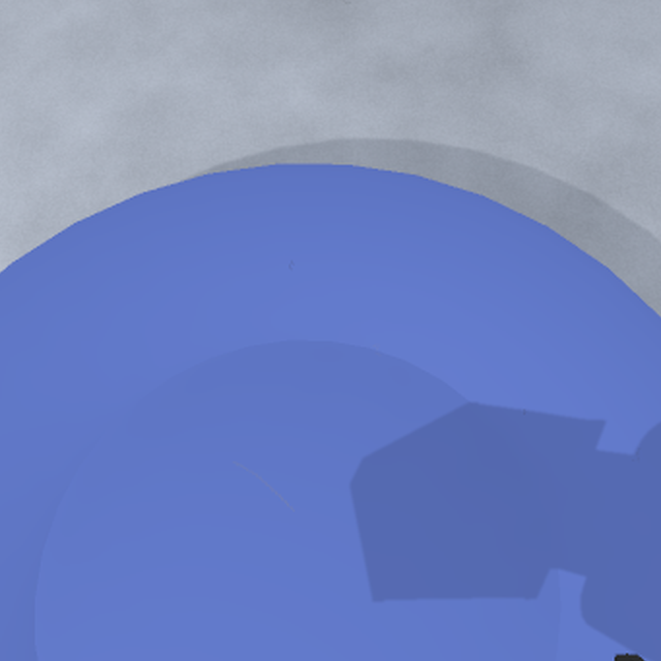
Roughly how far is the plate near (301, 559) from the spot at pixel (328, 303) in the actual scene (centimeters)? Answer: Straight line: 6.2 centimeters.
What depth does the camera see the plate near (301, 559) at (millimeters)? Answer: Close to 171 millimeters.
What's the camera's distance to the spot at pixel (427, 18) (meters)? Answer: 0.242 meters.
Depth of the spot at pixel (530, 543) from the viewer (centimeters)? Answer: Its depth is about 17.0 centimeters.
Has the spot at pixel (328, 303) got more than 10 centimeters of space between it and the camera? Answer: yep
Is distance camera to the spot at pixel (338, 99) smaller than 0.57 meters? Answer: yep
